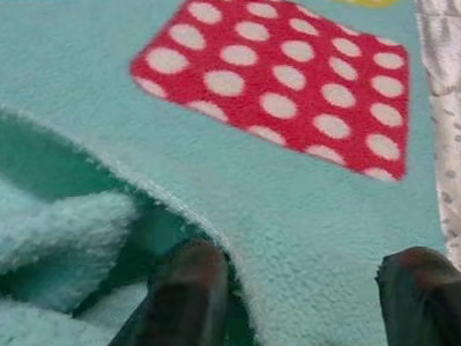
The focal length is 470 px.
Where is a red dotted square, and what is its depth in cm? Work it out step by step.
Pixel: (277, 86)
Edges: (166, 25), (407, 120)
Size in the image = √((407 − 166)² + (120 − 25)²) = 259 px
Physical size ≈ 13.5 cm
Depth = focal length × physical size / size in the image = 470 × 13.5 / 259 = 24.5 cm
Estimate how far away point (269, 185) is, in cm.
18.3
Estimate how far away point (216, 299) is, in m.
0.084
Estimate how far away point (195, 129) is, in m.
0.190
